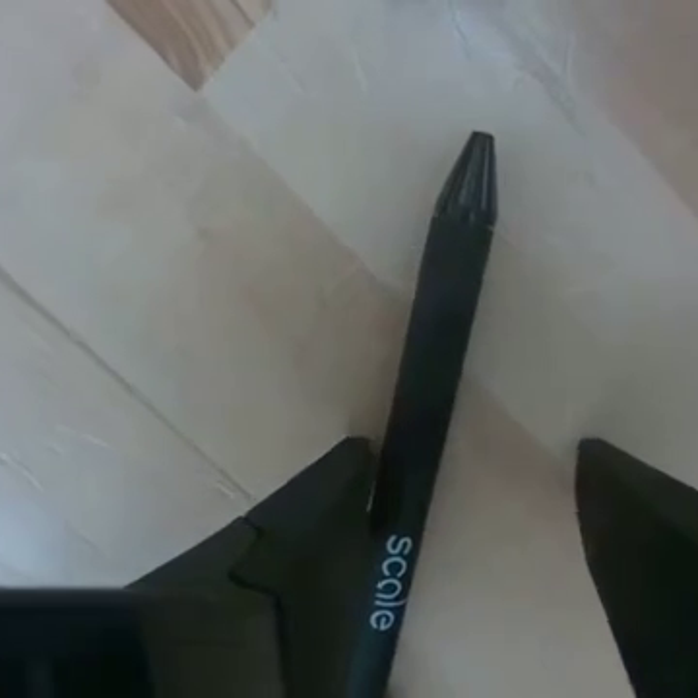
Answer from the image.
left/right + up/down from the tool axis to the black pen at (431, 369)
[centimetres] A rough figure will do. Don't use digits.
Left one centimetre, then up two centimetres.
